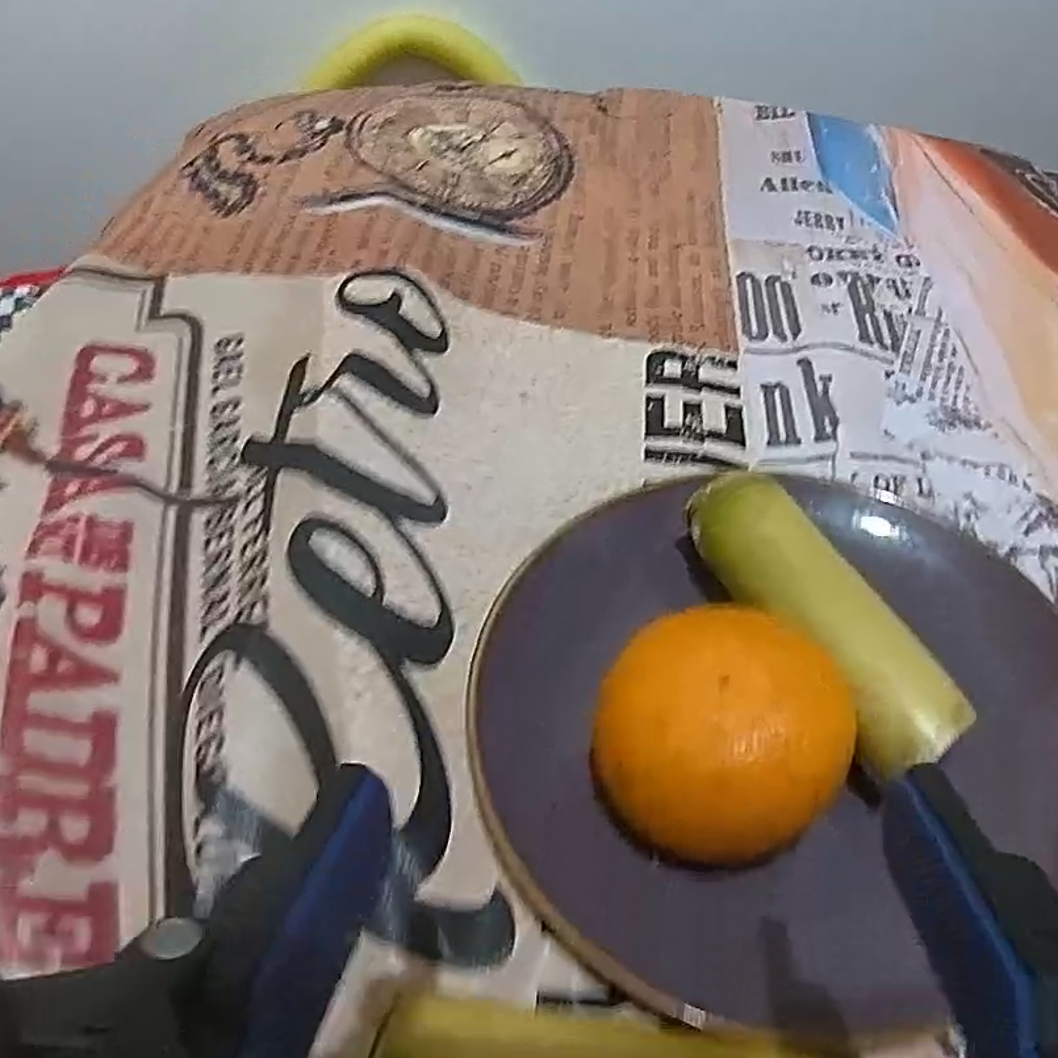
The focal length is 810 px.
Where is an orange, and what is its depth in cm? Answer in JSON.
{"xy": [723, 735], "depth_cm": 17.5}
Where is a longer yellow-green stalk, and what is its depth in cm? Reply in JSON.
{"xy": [753, 532], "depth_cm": 23.8}
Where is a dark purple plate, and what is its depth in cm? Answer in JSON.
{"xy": [805, 943], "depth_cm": 18.2}
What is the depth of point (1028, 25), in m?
1.067
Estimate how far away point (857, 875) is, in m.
0.199
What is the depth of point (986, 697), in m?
0.239
